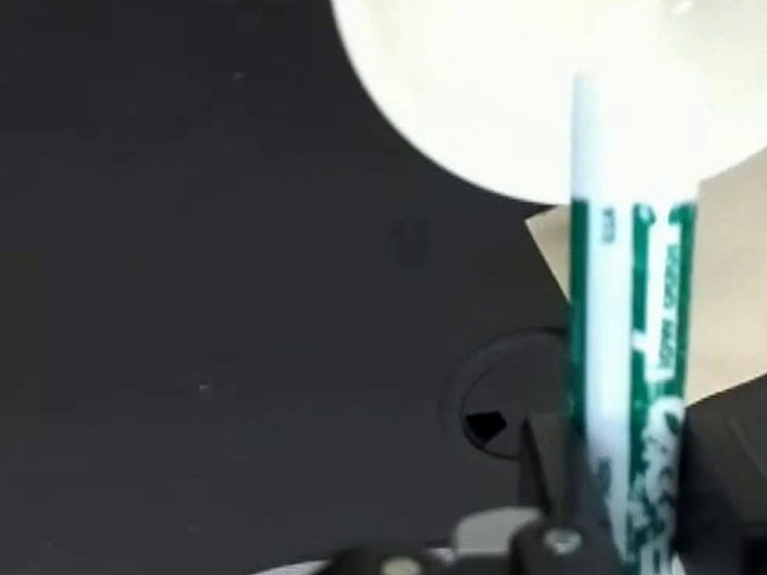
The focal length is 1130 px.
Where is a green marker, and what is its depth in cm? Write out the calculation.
Location: (639, 113)
Opposite edges: (571, 347), (687, 348)
Size in the image = √((687 − 571)² + (348 − 347)²) = 116 px
True size ≈ 1.6 cm
Depth = focal length × true size / size in the image = 1130 × 1.6 / 116 = 15.6 cm
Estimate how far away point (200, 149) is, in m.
0.324
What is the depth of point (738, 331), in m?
0.390
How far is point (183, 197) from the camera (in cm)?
33.3
